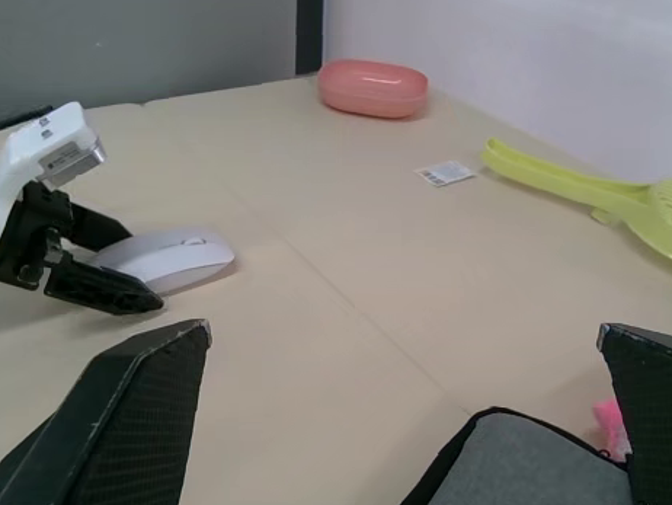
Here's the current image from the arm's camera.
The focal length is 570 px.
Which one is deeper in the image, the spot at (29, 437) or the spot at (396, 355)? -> the spot at (396, 355)
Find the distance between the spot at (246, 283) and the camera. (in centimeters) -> 41.2 centimetres
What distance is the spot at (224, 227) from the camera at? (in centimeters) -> 46.8 centimetres
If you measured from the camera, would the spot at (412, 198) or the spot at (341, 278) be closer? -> the spot at (341, 278)
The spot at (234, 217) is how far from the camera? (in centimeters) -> 48.1 centimetres
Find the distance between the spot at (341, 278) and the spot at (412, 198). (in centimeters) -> 14.7 centimetres
